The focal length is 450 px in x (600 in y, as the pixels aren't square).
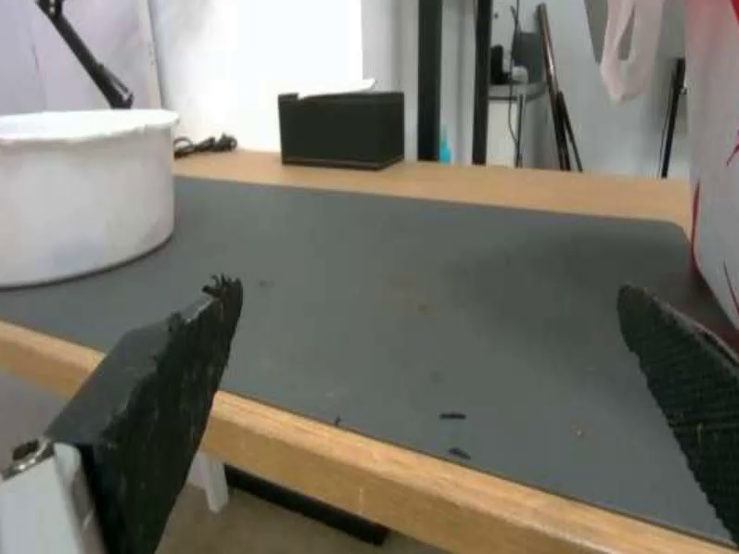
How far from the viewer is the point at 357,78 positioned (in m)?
0.908

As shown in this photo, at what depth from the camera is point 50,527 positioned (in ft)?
0.219

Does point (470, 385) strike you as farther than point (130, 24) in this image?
No

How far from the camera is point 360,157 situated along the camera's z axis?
2.590 ft

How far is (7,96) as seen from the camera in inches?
44.34

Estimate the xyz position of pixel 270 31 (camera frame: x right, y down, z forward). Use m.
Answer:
(-0.204, -0.381, 0.958)

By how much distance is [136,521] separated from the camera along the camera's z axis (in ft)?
0.269

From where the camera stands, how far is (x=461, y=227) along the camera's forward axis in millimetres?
513

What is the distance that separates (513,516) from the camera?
192 millimetres

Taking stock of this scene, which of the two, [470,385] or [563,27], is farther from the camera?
[563,27]

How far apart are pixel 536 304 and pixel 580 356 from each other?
0.067m

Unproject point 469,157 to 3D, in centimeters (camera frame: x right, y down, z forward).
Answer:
(35.4, -31.2, 158.5)

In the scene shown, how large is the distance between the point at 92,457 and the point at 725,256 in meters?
0.329

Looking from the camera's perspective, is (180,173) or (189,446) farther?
(180,173)

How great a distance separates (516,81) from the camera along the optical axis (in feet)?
7.468

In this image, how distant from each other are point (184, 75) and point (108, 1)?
202 mm

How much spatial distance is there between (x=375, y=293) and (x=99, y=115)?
0.376 metres
